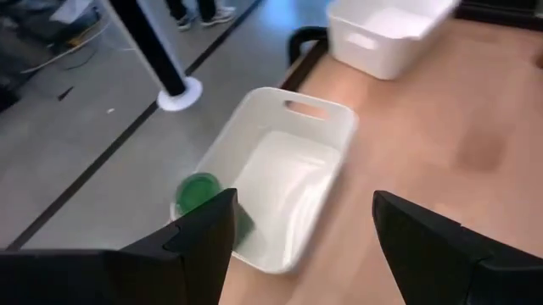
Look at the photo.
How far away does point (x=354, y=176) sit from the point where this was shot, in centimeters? 34.5 cm.
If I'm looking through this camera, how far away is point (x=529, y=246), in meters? 0.274 m.
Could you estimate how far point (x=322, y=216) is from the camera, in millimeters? 325 mm.
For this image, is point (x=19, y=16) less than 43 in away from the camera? No.
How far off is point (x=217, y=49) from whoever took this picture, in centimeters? 193.3 cm.
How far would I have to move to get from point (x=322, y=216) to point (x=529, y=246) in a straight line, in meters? 0.206 m.
